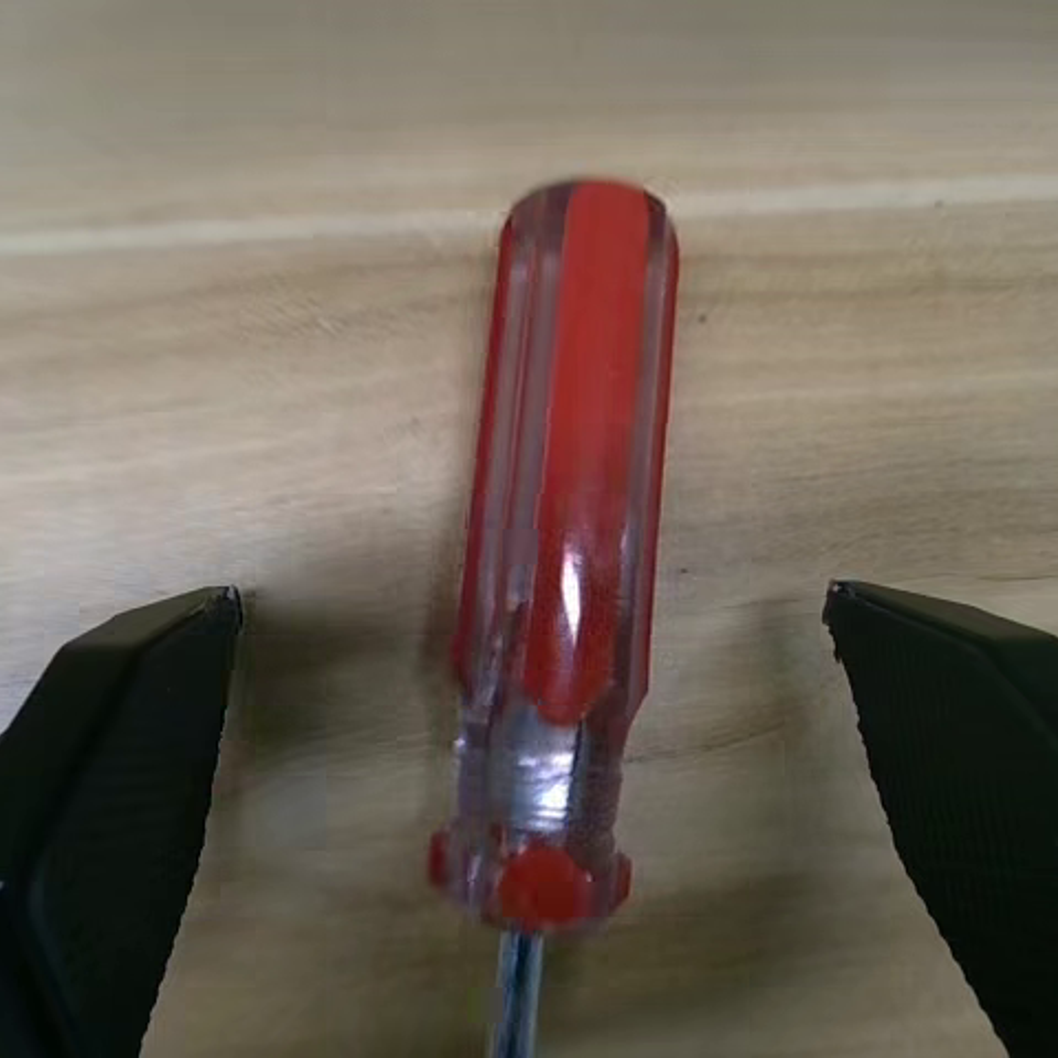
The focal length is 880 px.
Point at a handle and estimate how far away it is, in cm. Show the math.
Location: (560, 532)
Edges: (458, 610), (652, 627)
Size in pixels = √((652 − 458)² + (627 − 610)²) = 195 px
Physical size ≈ 2.2 cm
Depth = focal length × physical size / size in pixels = 880 × 2.2 / 195 = 9.9 cm
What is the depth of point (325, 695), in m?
0.11
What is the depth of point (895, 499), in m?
0.12
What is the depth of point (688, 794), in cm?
10.7
